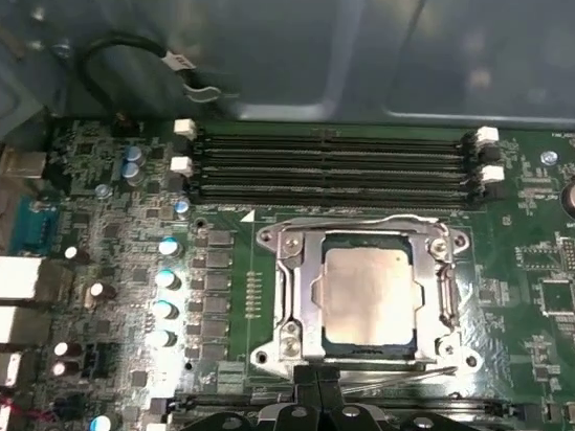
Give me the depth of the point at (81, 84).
7 inches

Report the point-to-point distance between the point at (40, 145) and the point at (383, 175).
7 inches

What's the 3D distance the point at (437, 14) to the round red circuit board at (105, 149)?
round red circuit board not found

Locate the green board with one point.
(544, 242)

